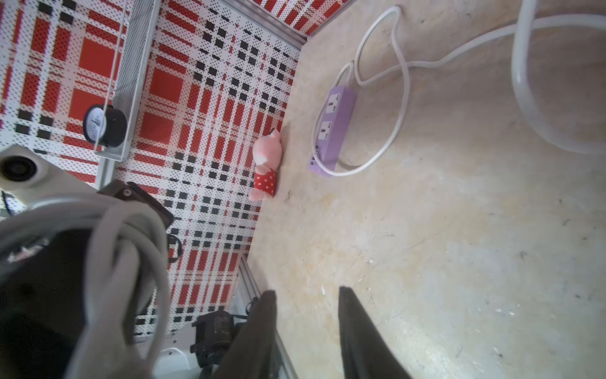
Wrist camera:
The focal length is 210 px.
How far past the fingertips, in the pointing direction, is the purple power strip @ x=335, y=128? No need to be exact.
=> 336 millimeters
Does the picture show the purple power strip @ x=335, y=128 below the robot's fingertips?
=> No
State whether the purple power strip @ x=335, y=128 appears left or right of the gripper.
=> Right
